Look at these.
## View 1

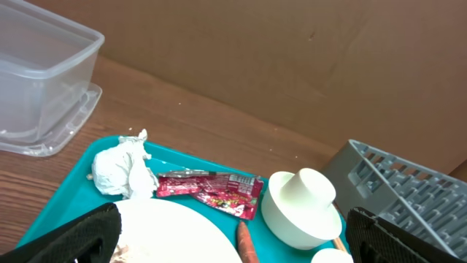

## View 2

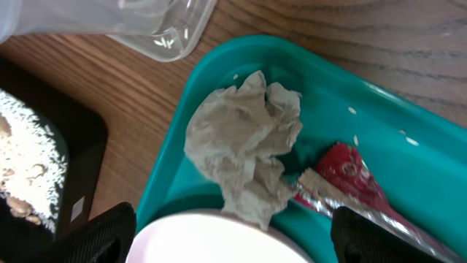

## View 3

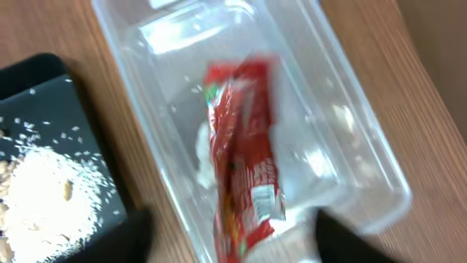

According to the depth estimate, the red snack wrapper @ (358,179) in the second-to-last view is thirteen centimetres from the camera.
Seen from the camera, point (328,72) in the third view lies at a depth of thirty-two centimetres.
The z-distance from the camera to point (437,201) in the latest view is thirty-one centimetres.
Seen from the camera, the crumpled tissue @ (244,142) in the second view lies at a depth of twelve centimetres.
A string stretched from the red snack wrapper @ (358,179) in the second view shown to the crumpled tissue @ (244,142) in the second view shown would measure seven centimetres.
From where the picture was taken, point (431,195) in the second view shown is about fourteen centimetres away.
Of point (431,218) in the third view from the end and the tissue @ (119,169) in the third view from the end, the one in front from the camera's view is the tissue @ (119,169) in the third view from the end.
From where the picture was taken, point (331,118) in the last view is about thirty-one centimetres away.
